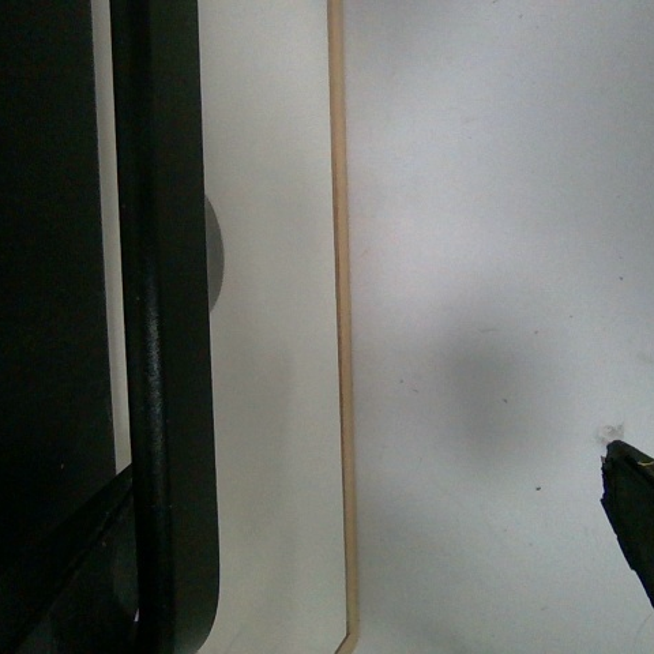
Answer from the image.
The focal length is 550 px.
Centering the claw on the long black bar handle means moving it 1.3 in left and 1.1 in up.
